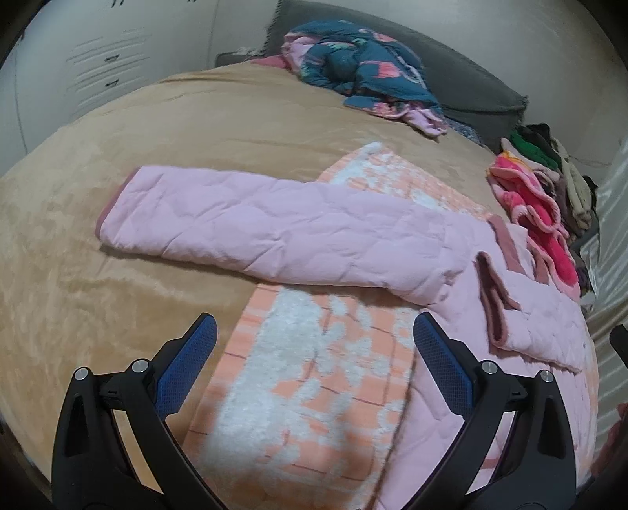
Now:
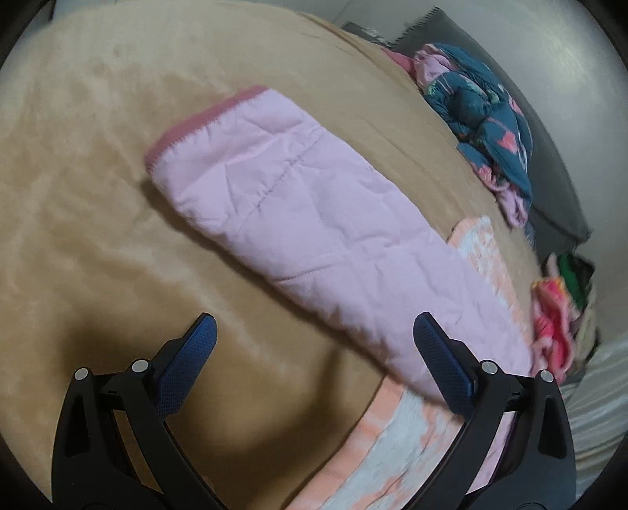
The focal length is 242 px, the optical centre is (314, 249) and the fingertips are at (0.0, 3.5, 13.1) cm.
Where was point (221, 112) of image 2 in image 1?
[118, 195]
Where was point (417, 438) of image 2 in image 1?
[313, 322]
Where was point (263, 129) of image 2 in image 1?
[141, 191]
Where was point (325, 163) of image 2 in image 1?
[179, 187]
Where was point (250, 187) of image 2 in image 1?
[142, 220]
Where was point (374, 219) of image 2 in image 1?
[212, 199]
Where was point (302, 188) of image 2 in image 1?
[165, 207]
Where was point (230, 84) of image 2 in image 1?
[125, 175]
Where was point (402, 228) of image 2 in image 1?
[238, 193]
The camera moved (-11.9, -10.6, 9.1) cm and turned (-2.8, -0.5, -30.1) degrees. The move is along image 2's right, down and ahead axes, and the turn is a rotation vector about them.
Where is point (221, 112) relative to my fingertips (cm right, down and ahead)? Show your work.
In image 1: (118, 195)
Lens distortion: too large to triangulate
Estimated depth ≈ 14.4 cm
Right of the camera ≈ -6.7 cm
Down from the camera ≈ -9.8 cm
Offset = (right, down, depth) - fingertips = (-6.7, -9.8, 14.4) - (0.0, 3.5, 13.1) = (-6.7, -13.3, 1.3) cm
Between the fingers? no
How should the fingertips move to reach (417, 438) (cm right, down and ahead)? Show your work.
In image 1: (313, 322)
Lens distortion: too large to triangulate
Estimated depth ≈ 14.4 cm
Right of the camera ≈ 8.8 cm
Down from the camera ≈ 16.0 cm
Offset = (right, down, depth) - fingertips = (8.8, 16.0, 14.4) - (0.0, 3.5, 13.1) = (8.8, 12.5, 1.3) cm
Between the fingers? no
